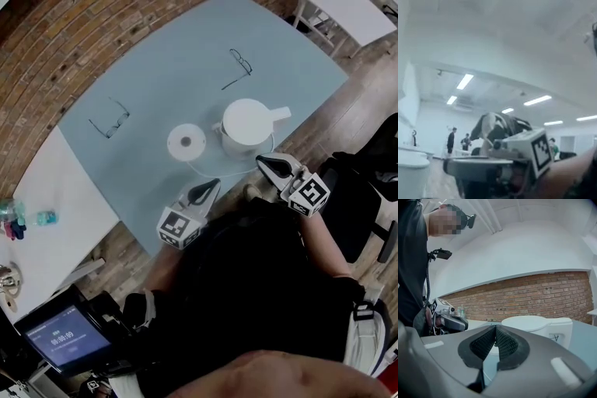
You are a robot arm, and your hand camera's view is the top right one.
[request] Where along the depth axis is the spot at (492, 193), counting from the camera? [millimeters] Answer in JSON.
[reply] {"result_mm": 223}
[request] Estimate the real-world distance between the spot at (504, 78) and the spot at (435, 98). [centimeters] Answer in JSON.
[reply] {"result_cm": 293.2}
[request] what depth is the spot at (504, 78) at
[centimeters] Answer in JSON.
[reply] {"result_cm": 247.9}
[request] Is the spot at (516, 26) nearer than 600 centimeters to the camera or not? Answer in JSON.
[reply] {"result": true}
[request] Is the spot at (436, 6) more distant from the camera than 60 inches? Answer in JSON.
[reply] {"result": true}
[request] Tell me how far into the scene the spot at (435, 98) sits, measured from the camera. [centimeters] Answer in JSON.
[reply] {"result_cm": 452.2}
